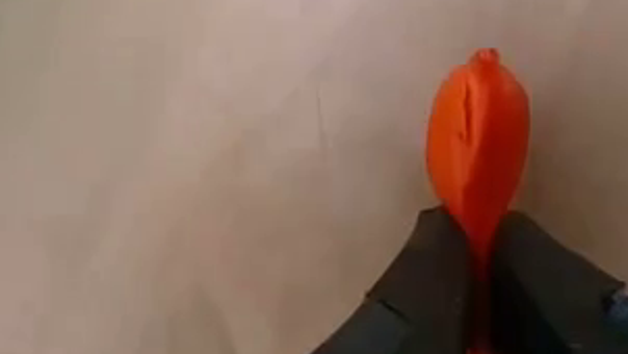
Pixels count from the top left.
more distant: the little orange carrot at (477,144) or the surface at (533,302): The little orange carrot at (477,144)
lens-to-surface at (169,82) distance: 11.5 cm
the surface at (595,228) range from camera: 10.6 cm
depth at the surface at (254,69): 11.1 cm
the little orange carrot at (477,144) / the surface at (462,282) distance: 2.2 cm
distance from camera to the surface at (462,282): 7.8 cm
